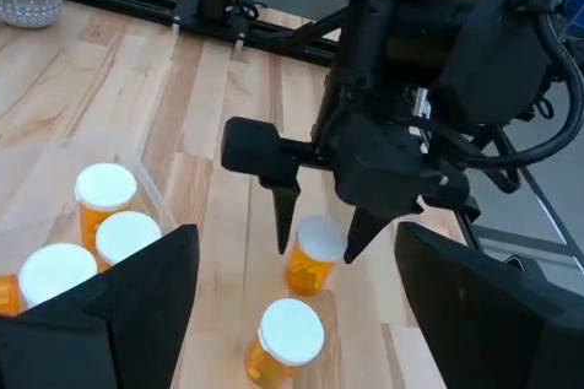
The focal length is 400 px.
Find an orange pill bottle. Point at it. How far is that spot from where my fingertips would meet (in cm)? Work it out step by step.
Where the fingertips would meet: pixel (302, 241), depth ≈ 11.0 cm
Orange pill bottle: pixel (285, 346), depth ≈ 26.4 cm
Forward = object depth - fingertip depth = 26.4 - 11.0 = 15.4 cm
Right of the fingertips ≈ 0.3 cm
Down from the fingertips ≈ 9.7 cm
Total distance = sqrt(forward^2 + right^2 + down^2) = sqrt(15.4^2 + 0.3^2 + 9.7^2) = 18.2 cm
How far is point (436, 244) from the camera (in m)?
0.088
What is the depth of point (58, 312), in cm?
6.1
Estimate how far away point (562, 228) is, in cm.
216.9
